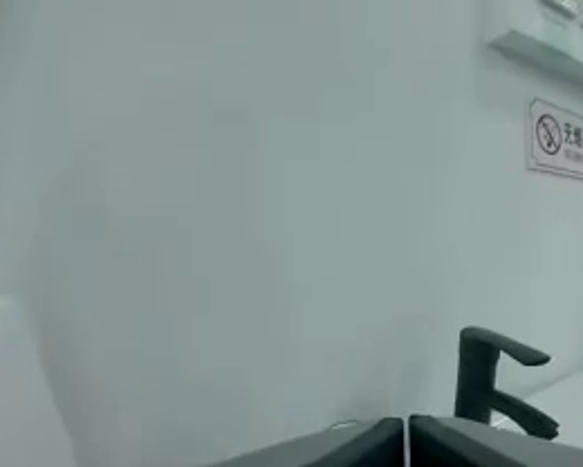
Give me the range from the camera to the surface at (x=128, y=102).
30.1 cm
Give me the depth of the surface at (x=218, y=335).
32.8 cm
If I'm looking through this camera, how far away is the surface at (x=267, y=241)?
33.5 cm
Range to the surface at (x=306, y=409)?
35.0 cm
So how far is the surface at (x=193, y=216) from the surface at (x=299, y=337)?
15.7 cm
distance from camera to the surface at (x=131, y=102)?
30.2 cm
